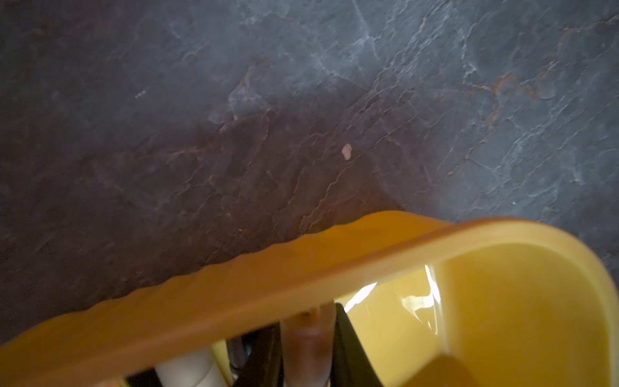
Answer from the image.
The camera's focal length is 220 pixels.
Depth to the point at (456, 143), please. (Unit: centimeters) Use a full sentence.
Measured from the camera, the point at (456, 143) is 12.3 cm away.
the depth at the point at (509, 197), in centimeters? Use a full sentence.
Looking through the camera, the point at (509, 197) is about 13.4 cm away.
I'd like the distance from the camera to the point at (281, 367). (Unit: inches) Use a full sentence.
Along the camera's viewing axis, the point at (281, 367) is 2.9 in out.
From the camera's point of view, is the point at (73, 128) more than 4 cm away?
Yes.
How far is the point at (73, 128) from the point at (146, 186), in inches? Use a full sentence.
A straight line from the point at (73, 128) to the point at (146, 186) would be 1.4 in long.
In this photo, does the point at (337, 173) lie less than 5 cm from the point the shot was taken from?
No.
